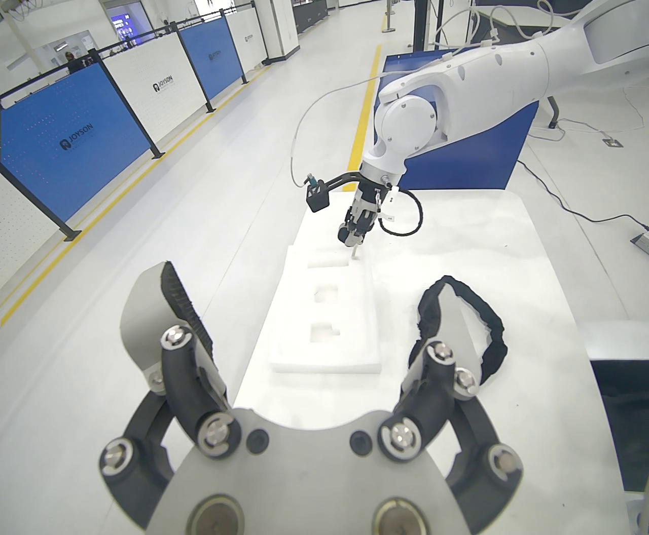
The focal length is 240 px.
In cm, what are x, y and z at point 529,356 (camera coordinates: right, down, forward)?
(37.5, 14.6, 39.4)

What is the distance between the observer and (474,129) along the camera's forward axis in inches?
12.98

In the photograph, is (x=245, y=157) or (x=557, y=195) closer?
(x=557, y=195)

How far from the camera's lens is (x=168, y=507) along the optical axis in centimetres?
4.6

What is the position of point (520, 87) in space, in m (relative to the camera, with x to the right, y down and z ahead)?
(0.269, -0.236, 0.283)

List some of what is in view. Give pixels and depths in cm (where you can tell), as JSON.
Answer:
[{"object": "foam", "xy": [324, 314], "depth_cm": 48.6}, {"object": "chain", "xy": [472, 325]}]

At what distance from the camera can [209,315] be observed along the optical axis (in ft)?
4.363

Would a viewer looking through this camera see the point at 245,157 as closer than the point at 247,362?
No

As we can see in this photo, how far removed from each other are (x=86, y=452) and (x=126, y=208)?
2.080 m

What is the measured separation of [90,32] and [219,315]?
4801 millimetres

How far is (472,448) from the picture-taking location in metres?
0.066

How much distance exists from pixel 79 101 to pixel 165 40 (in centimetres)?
159.3

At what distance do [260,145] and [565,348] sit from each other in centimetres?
281.0

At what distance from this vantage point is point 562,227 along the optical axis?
4.205ft

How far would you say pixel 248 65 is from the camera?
4490mm

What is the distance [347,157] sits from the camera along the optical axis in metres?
2.097

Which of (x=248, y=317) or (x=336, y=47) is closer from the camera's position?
(x=248, y=317)

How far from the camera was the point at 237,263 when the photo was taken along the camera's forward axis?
5.037ft
